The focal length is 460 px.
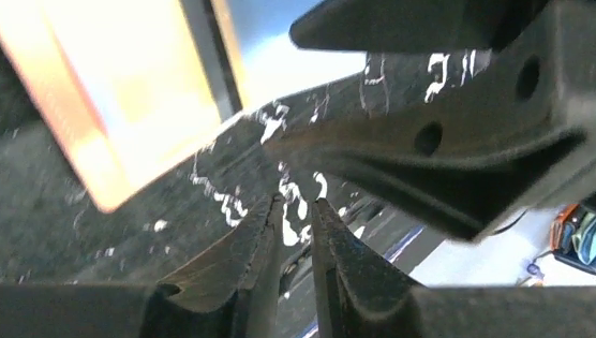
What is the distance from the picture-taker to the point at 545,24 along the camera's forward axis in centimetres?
7.7

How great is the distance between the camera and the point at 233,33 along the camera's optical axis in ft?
0.614

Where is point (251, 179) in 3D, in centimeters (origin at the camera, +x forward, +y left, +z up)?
(25.7, 2.6, -0.6)

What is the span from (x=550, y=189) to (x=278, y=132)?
167 mm

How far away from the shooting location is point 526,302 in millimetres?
33

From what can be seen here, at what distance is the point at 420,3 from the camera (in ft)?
0.497

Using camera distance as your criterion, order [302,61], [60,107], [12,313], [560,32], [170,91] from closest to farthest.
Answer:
1. [12,313]
2. [560,32]
3. [60,107]
4. [170,91]
5. [302,61]

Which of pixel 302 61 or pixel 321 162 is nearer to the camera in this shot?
pixel 321 162

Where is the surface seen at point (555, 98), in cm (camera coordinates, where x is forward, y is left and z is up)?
(7.3, -4.1, 1.1)

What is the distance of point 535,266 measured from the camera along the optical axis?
80.4 cm

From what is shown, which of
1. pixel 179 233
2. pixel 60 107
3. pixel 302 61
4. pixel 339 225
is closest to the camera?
pixel 339 225

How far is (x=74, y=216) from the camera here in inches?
7.78

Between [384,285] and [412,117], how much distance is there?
0.178 feet

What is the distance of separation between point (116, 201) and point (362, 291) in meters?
0.140

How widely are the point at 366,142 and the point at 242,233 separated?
0.044m

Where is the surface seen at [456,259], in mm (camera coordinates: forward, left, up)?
(538, -183, -104)

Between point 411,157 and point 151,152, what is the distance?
0.113 metres

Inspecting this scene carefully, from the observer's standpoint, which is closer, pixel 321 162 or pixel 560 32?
pixel 560 32

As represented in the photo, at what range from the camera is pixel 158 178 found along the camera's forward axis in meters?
0.217

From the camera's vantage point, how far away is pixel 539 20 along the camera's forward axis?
7.9 cm

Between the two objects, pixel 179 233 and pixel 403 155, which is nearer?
pixel 403 155

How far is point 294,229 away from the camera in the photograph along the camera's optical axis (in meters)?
0.306

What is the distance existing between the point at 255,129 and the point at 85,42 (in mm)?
102
